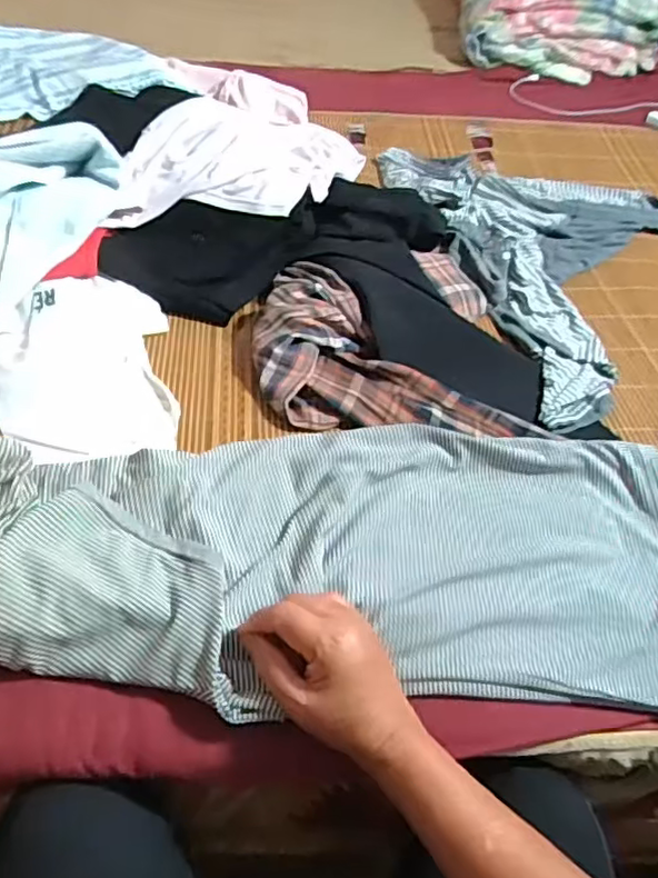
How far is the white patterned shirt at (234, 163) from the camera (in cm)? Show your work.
Endpoints: (120, 174), (364, 156)
Physical span ~ 32.0 cm
Apparent span = sqrt((364 - 120)**2 + (174 - 156)**2) = 245 px
Focal length ~ 660 px
Distance = focal length * physical span / apparent span = 660 * 32.0 / 245 = 86.2 cm
